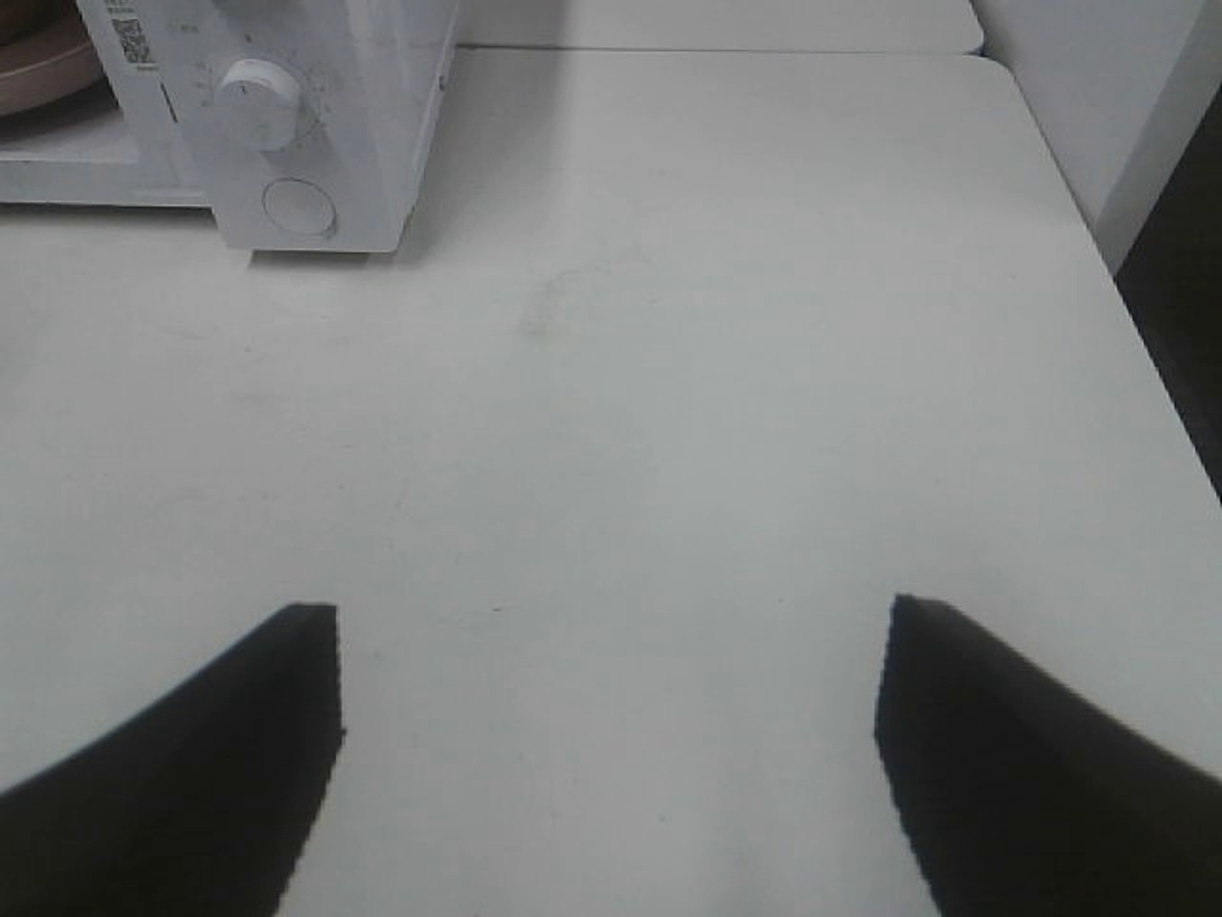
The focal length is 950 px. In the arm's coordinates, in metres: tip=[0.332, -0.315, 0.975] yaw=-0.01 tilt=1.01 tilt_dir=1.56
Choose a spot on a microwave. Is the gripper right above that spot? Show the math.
Microwave: pixel (281, 115)
Going straight down, the gripper lands: below the image
Gap right in the image ≈ -0.142 m
Gap up in the image ≈ 0.326 m
Image right, in the arm's axes = (cos(yaw), sin(yaw)) = (cos(-0.01), sin(-0.01)) = (1.000, -0.010)
Image up, in the arm's axes = (-sin(yaw), cos(yaw)) = (0.010, 1.000)
Move = gap right * image right + gap up * image up = -0.142 * (1.000, -0.010) + 0.326 * (0.010, 1.000) = (-0.139, 0.327) m
New position = tip + move = (0.332, -0.315) + (-0.139, 0.327) = (0.193, 0.012) m
Length of the move = sqrt((-0.139)^2 + 0.327^2) = 0.355 m
Lined up (within 0.02 m)? 0.355 >= 0.02, so no
